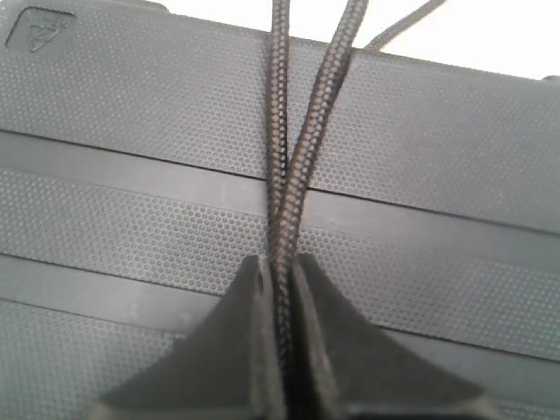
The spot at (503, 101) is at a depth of 15 centimeters.
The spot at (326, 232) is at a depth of 14 centimeters.
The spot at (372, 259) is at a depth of 13 centimeters.
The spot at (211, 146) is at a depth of 14 centimeters.
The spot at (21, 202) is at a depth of 14 centimeters.
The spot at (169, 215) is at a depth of 14 centimeters.
